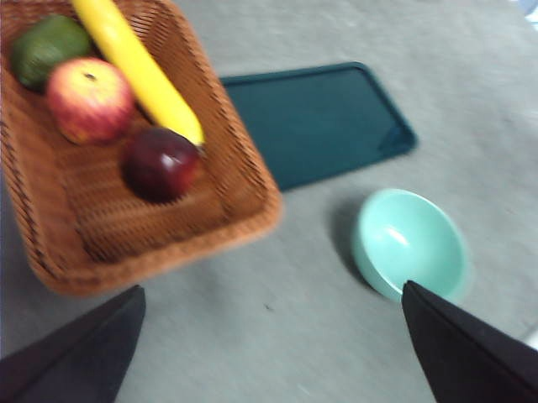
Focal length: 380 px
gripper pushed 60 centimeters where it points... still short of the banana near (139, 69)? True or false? False
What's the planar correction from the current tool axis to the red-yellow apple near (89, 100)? Left: 0.151 meters and up: 0.040 meters
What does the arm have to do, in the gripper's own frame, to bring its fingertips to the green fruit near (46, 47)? Left: 0.201 meters, up: 0.081 meters and forward: 0.256 meters
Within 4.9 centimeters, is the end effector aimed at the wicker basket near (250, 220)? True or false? False
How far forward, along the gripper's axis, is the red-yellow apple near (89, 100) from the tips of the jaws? 0.215 meters
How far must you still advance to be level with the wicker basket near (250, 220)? 0.195 meters
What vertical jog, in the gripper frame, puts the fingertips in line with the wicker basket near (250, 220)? Down: 0.058 meters
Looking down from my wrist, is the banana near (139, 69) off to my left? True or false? True
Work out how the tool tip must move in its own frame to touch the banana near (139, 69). Left: 0.130 meters, up: 0.062 meters and forward: 0.279 meters
